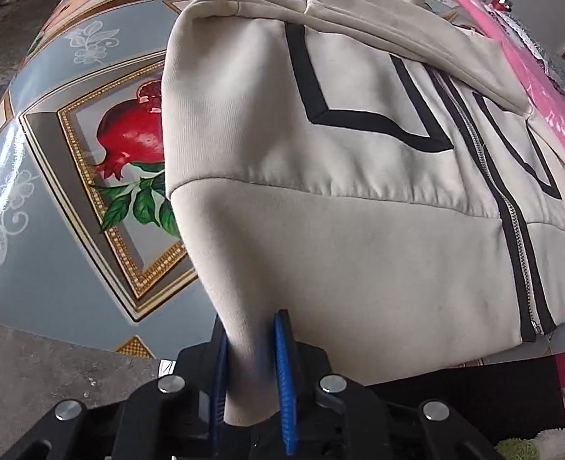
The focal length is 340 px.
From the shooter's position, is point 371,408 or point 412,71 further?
point 412,71

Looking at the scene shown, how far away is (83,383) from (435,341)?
553mm

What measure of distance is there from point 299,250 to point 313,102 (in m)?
0.106

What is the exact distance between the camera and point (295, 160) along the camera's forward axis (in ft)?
0.519

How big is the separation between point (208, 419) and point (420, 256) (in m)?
0.136

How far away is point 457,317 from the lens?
0.165 metres

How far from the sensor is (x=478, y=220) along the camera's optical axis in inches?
7.70

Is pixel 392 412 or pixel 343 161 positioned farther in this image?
pixel 343 161

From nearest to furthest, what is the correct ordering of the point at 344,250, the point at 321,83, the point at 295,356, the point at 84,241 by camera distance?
the point at 295,356 → the point at 84,241 → the point at 344,250 → the point at 321,83

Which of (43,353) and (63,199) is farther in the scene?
(43,353)

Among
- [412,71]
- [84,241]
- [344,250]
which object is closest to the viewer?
[84,241]

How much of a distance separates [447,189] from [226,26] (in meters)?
0.192

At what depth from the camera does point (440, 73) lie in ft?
1.036

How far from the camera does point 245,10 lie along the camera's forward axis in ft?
0.748

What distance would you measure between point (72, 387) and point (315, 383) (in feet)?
1.856

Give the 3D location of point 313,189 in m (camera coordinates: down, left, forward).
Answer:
(-0.019, -0.014, 0.153)

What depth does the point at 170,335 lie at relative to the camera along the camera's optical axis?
120 mm

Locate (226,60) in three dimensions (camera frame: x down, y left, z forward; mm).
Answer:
(-104, 32, 186)

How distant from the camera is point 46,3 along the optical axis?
859mm

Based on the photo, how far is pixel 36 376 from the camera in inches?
16.81

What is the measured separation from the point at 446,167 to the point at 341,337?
14.4 cm

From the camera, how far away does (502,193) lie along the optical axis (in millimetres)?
234

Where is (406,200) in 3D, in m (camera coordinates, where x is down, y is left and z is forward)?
(-0.016, -0.067, 0.173)
